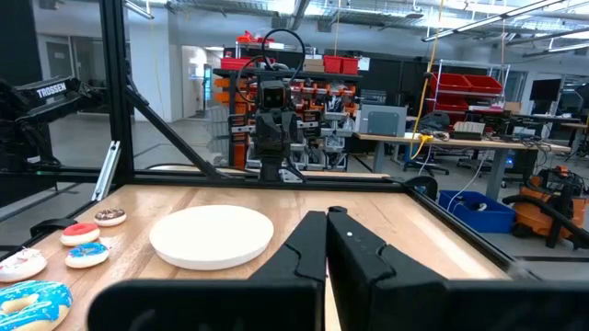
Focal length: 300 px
depth offset the spot at pixel 214,28 relative to the spot at pixel 372,108: 2.36 metres
the spot at pixel 314,270-to-spot at pixel 318,217 depth gap: 0.03 metres
range the spot at pixel 479,22 to the spot at pixel 318,217: 5.65 metres
the spot at pixel 551,90 distance from lens: 3.32 metres
